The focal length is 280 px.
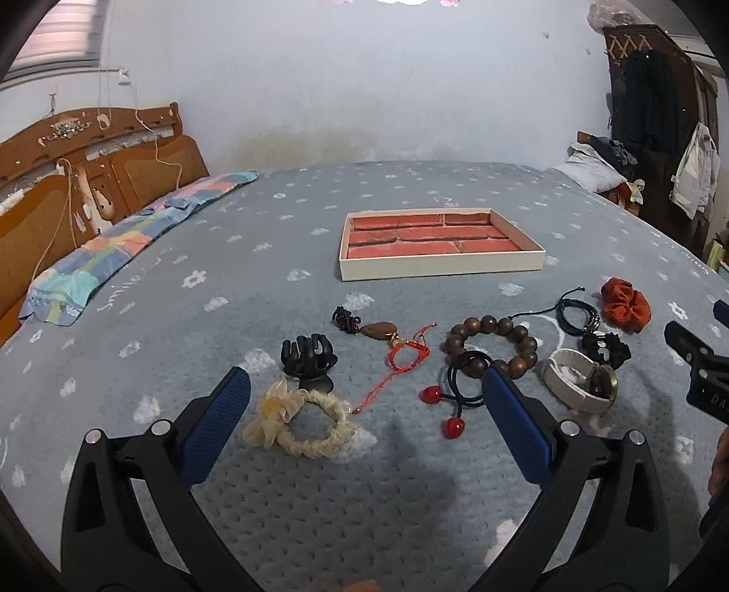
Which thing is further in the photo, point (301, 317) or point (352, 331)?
point (301, 317)

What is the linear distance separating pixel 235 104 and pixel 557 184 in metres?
1.83

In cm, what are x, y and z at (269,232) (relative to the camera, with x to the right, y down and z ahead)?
(-22.2, -13.7, 62.5)

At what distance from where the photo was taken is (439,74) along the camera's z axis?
123.3 centimetres

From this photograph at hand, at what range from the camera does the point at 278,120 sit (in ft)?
4.54

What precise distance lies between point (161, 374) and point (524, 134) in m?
2.03

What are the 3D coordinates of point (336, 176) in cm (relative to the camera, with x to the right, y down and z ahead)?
(-12.1, -50.4, 117.5)

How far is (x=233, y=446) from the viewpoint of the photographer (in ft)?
0.60

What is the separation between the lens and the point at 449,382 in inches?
8.51

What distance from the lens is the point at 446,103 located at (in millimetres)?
1332

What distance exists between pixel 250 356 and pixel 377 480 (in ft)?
0.60

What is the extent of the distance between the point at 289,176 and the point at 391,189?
65.0 centimetres

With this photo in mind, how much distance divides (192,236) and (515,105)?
1857mm

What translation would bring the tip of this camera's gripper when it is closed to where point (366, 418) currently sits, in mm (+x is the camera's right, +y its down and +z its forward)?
(2, 67, 79)

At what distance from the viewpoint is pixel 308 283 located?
0.41m

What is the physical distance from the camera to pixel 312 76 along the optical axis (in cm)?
124.4

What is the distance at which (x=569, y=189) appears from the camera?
0.98 meters

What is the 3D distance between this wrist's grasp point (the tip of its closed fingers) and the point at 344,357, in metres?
0.15

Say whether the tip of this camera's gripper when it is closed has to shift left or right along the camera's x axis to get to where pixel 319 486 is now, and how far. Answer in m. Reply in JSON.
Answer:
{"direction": "left", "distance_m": 0.031}

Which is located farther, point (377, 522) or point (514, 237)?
point (514, 237)

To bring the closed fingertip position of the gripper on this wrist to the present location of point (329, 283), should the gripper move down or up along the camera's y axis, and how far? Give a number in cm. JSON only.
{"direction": "up", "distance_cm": 4.4}

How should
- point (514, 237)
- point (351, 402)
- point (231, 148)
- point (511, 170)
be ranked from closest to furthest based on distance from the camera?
point (351, 402) < point (514, 237) < point (511, 170) < point (231, 148)

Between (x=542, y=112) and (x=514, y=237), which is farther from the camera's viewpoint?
(x=542, y=112)

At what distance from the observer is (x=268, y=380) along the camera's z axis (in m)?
0.25

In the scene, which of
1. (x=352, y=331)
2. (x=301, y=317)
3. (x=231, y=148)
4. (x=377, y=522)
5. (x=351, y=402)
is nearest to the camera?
(x=377, y=522)

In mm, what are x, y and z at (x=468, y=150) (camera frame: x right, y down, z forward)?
(639, -855, 1491)

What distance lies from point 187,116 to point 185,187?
28.02 inches
